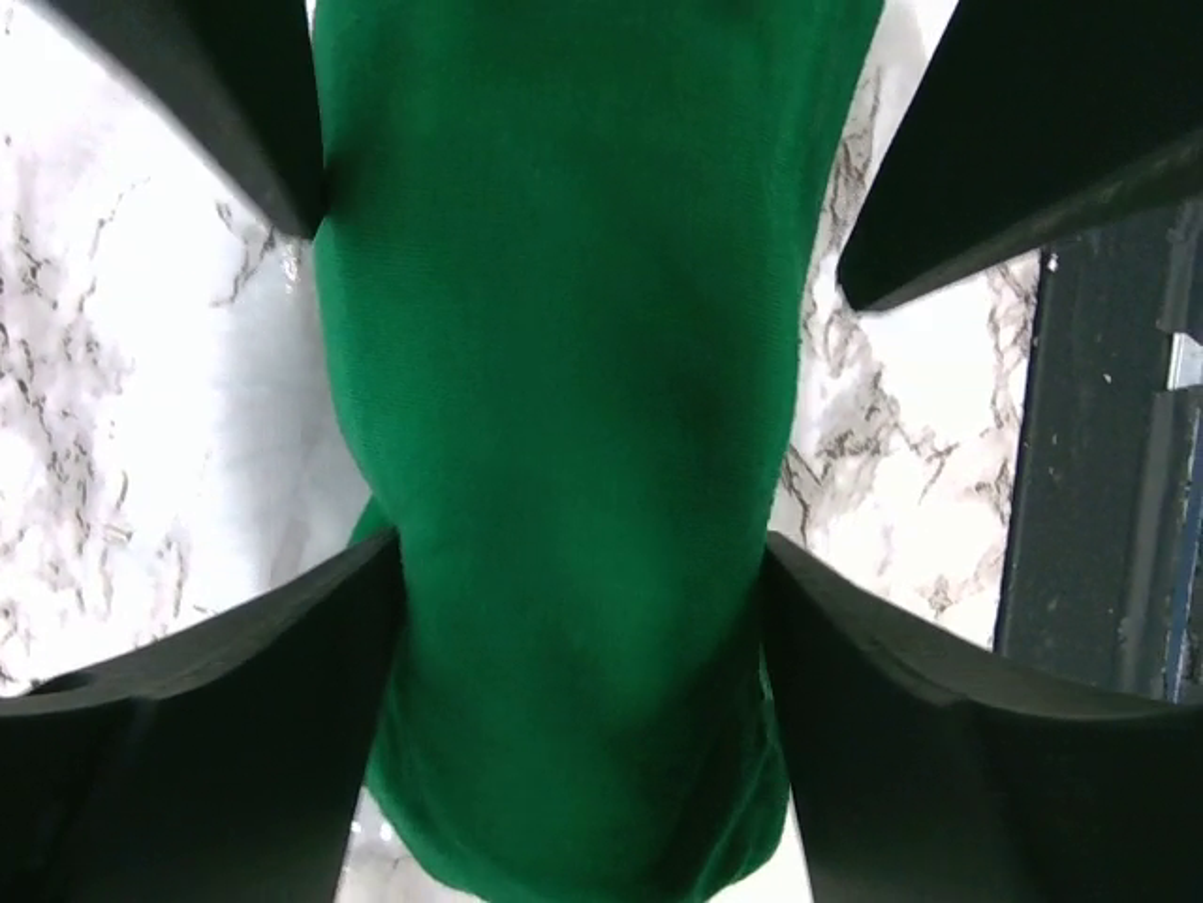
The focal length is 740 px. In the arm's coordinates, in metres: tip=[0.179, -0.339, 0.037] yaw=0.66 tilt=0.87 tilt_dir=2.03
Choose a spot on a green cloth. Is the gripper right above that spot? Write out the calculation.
Green cloth: pixel (566, 236)
Where the gripper would land: (575, 553)
Offset right in the image ≈ -0.010 m
Offset up in the image ≈ 0.051 m
Image right, in the arm's axes = (cos(yaw), sin(yaw)) = (cos(0.66), sin(0.66)) = (0.790, 0.613)
Image up, in the arm's axes = (-sin(yaw), cos(yaw)) = (-0.613, 0.790)
Move = offset right · image right + offset up · image up = -0.010 · (0.790, 0.613) + 0.051 · (-0.613, 0.790) = (-0.039, 0.034) m
New position = tip + move = (0.179, -0.339) + (-0.039, 0.034) = (0.140, -0.305) m
Length of the move = √((-0.039)² + 0.034²) = 0.052 m
Lined up (within 0.02 m)? 0.052 ≥ 0.02, so no
